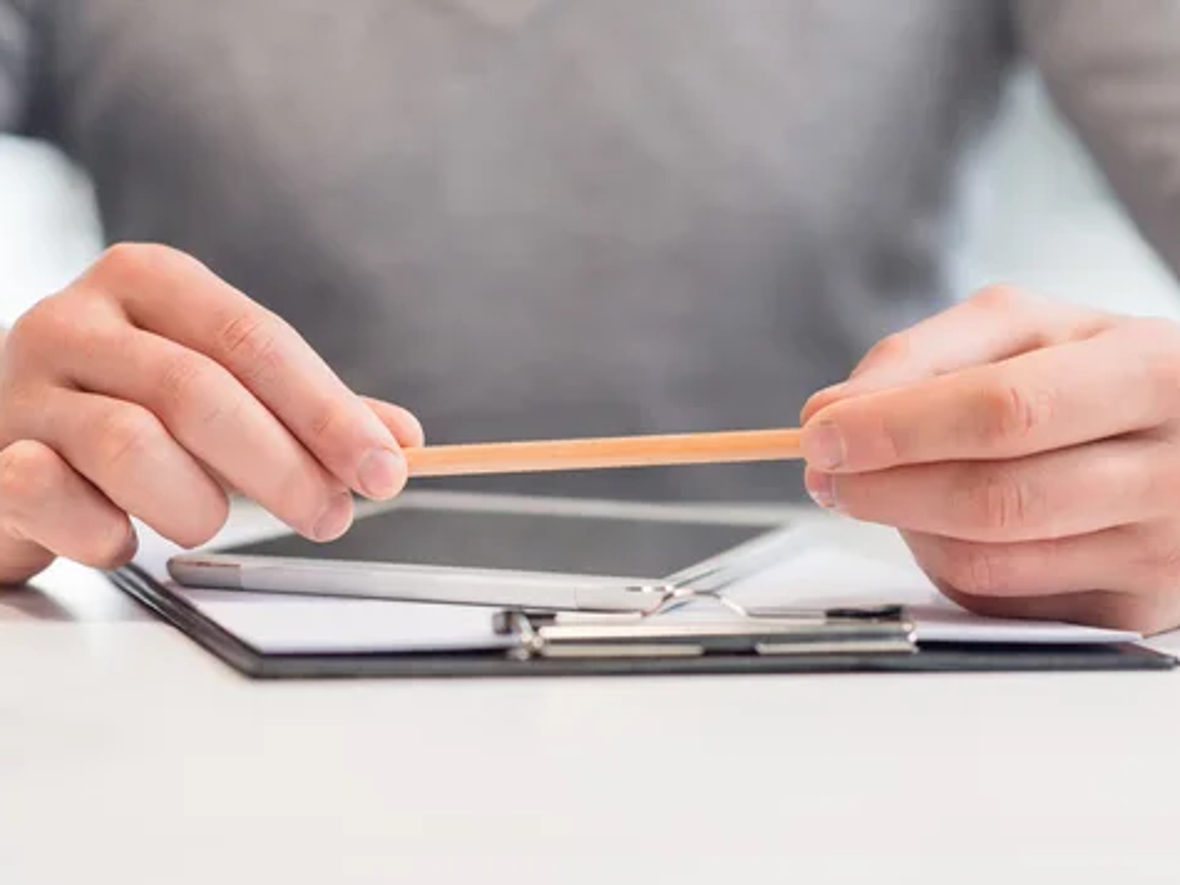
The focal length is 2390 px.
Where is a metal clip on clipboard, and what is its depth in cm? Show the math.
Pixel: (709, 632)
Endpoints: (500, 632), (912, 627)
Size in pixels = sqrt((912 - 500)**2 + (632 - 627)**2) = 412 px
Real size ~ 10.3 cm
Depth = focal length * real size / size in pixels = 2390 * 10.3 / 412 = 59.8 cm
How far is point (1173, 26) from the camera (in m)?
0.89
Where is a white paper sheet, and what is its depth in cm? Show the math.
Pixel: (480, 632)
Endpoints: (160, 580), (1129, 632)
Size in pixels = sqrt((1129 - 160)**2 + (632 - 580)**2) = 970 px
Real size ~ 25.0 cm
Depth = focal length * real size / size in pixels = 2390 * 25.0 / 970 = 61.6 cm
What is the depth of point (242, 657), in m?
0.58
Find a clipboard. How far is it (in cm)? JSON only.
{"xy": [659, 647], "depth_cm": 59.1}
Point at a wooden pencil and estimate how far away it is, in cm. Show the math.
Pixel: (604, 453)
Endpoints: (411, 463), (798, 443)
Size in pixels = sqrt((798 - 411)**2 + (463 - 443)**2) = 388 px
Real size ~ 9.8 cm
Depth = focal length * real size / size in pixels = 2390 * 9.8 / 388 = 60.4 cm
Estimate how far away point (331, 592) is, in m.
0.64
